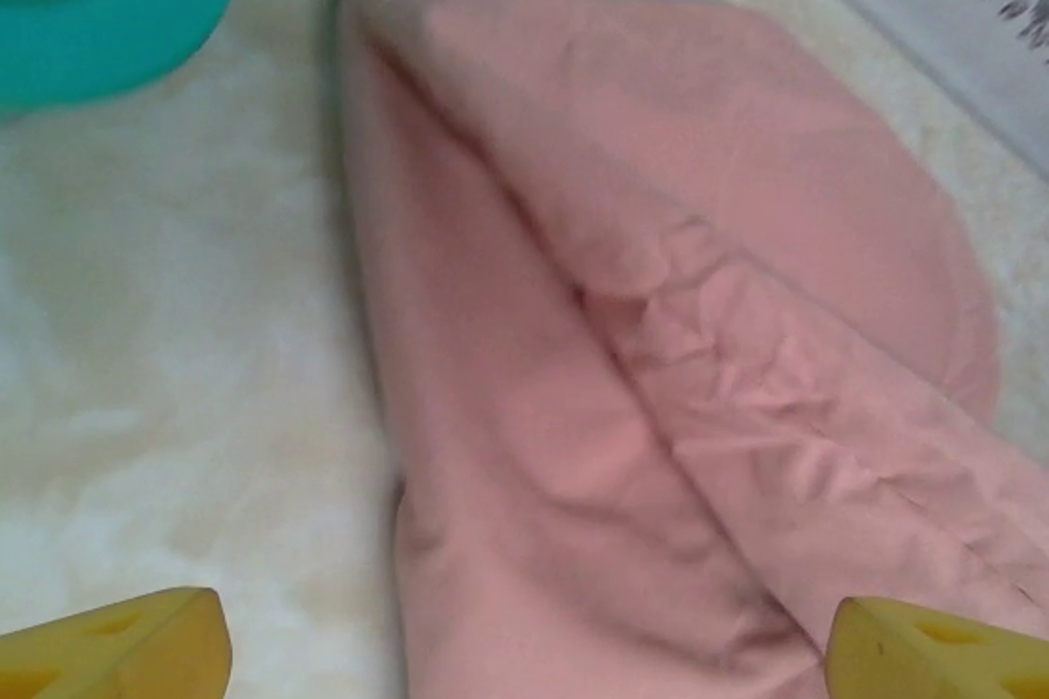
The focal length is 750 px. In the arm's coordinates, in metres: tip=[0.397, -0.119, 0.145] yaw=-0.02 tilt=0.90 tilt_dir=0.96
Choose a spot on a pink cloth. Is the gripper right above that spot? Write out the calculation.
Pink cloth: pixel (630, 414)
Going straight down, the gripper lands at: (247, 586)
Error right in the picture ≈ 0.129 m
Error up in the picture ≈ 0.060 m
Picture right, in the arm's axes = (cos(yaw), sin(yaw)) = (cos(-0.02), sin(-0.02)) = (1.000, -0.020)
Picture up, in the arm's axes = (-sin(yaw), cos(yaw)) = (0.020, 1.000)
Move = error right · picture right + error up · picture up = 0.129 · (1.000, -0.020) + 0.060 · (0.020, 1.000) = (0.130, 0.057) m
New position = tip + move = (0.397, -0.119) + (0.130, 0.057) = (0.527, -0.062) m
Length of the move = √(0.130² + 0.057²) = 0.142 m
Lined up (within 0.02 m)? 0.142 ≥ 0.02, so no
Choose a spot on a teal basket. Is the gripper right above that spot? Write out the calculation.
Teal basket: pixel (67, 2)
Going straight down, the gripper lands at: (247, 586)
Error right in the picture ≈ -0.061 m
Error up in the picture ≈ 0.084 m
Picture right, in the arm's axes = (cos(yaw), sin(yaw)) = (cos(-0.02), sin(-0.02)) = (1.000, -0.020)
Picture up, in the arm's axes = (-sin(yaw), cos(yaw)) = (0.020, 1.000)
Move = error right · picture right + error up · picture up = -0.061 · (1.000, -0.020) + 0.084 · (0.020, 1.000) = (-0.059, 0.085) m
New position = tip + move = (0.397, -0.119) + (-0.059, 0.085) = (0.338, -0.034) m
Length of the move = √((-0.059)² + 0.085²) = 0.103 m
Lined up (within 0.02 m)? 0.103 ≥ 0.02, so no
